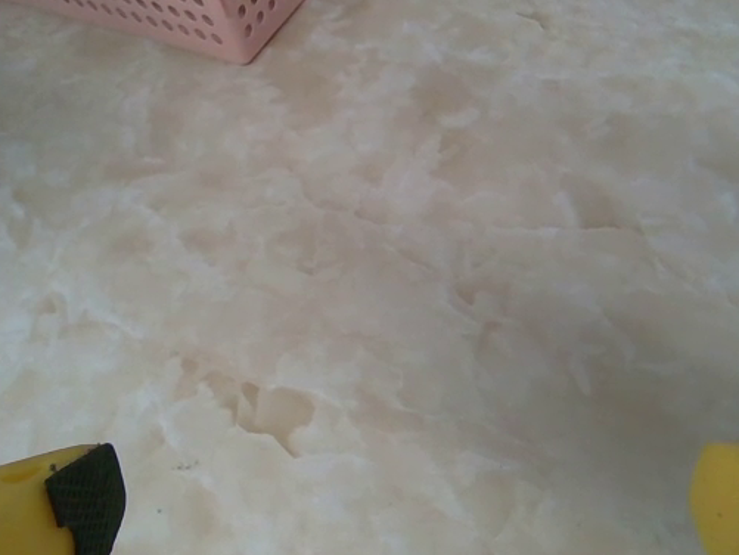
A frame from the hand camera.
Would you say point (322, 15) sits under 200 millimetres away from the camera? no
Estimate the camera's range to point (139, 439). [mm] Approximately 283 millimetres.
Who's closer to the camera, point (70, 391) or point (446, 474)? Closer: point (446, 474)
